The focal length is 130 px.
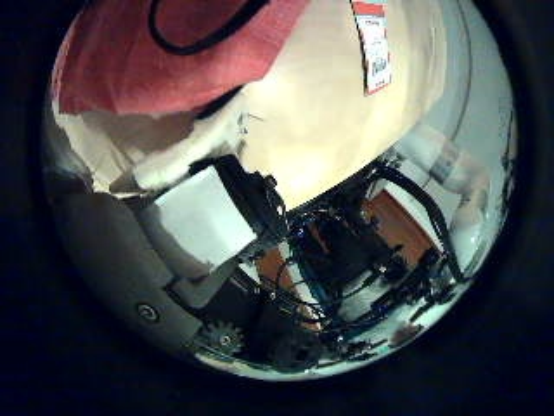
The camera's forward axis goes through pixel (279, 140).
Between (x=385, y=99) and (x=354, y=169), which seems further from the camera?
(x=354, y=169)

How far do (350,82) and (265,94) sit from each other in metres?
0.058

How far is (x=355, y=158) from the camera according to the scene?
0.419ft

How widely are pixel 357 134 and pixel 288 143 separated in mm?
69

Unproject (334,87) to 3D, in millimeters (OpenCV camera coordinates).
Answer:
(35, -33, 74)

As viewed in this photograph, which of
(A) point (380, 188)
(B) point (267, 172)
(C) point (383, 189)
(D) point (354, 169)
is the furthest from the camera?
(C) point (383, 189)

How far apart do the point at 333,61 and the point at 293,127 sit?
0.045m

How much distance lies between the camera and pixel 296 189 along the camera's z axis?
11.3cm

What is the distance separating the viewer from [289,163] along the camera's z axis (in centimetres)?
9.2

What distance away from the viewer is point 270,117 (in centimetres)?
6.9

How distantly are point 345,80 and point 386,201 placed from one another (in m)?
1.664

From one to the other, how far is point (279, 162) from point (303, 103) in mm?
41

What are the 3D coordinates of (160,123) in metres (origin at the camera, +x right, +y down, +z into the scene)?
(-0.056, -0.008, 0.048)

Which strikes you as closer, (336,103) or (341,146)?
(336,103)

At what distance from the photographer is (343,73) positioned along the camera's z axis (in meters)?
0.071

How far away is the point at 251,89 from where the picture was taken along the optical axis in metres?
0.058

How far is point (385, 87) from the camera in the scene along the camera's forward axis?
9.2cm

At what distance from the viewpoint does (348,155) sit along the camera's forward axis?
0.118 m

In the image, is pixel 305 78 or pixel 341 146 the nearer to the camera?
pixel 305 78

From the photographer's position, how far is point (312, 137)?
0.088m

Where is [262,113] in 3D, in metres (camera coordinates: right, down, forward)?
(-0.009, -0.014, 0.066)

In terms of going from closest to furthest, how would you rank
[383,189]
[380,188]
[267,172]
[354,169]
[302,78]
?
1. [302,78]
2. [267,172]
3. [354,169]
4. [380,188]
5. [383,189]

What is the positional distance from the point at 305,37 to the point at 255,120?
0.162ft
